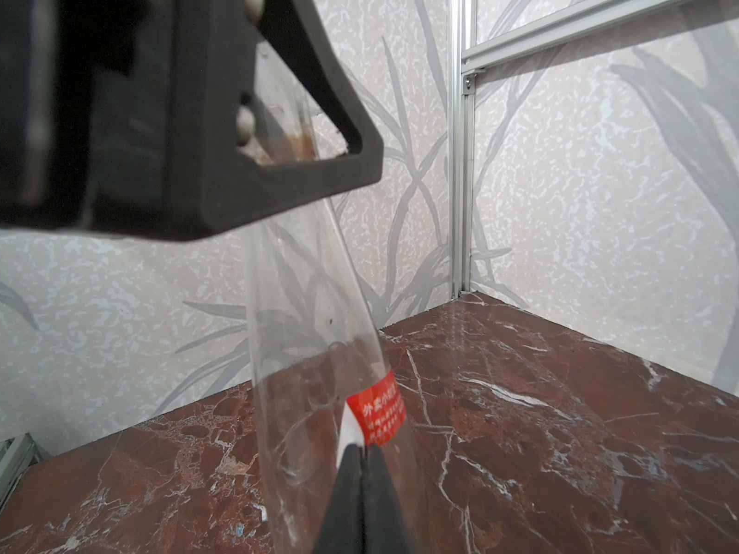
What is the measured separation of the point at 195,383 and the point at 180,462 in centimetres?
16.4

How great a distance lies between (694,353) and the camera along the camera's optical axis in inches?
15.35

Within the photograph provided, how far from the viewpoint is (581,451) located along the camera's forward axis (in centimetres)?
30.2

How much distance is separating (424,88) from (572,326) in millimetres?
448

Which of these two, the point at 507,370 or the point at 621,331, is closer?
the point at 507,370

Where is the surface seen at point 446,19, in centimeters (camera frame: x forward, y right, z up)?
(53.9, 13.1, 41.1)

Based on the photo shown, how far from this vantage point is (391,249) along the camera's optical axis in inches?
23.44

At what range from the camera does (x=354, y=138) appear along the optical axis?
0.326 ft

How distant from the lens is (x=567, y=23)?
1.316ft

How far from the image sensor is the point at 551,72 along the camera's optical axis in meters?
0.456

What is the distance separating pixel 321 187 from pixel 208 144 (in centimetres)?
3.7

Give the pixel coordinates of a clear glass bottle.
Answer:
(311, 354)

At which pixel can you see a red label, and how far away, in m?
(380, 407), 0.097 m

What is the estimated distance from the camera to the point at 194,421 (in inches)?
14.96

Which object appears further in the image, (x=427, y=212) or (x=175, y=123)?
(x=427, y=212)

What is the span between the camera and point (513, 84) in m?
0.505

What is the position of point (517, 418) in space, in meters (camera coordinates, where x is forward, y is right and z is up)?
(0.345, 0.162, -0.144)

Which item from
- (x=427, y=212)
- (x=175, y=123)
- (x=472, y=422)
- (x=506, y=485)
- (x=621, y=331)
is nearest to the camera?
(x=175, y=123)

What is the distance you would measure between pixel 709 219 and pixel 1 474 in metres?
0.830
